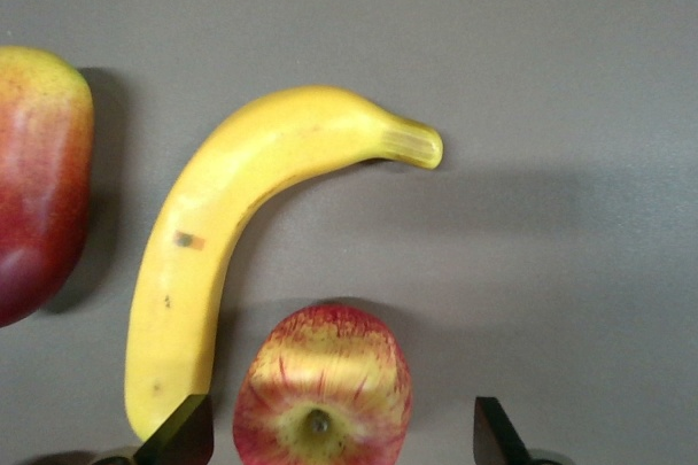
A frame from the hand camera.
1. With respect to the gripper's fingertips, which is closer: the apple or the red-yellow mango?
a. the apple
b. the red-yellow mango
a
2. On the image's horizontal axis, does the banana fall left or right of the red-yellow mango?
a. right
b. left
a
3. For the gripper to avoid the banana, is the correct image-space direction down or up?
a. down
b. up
a
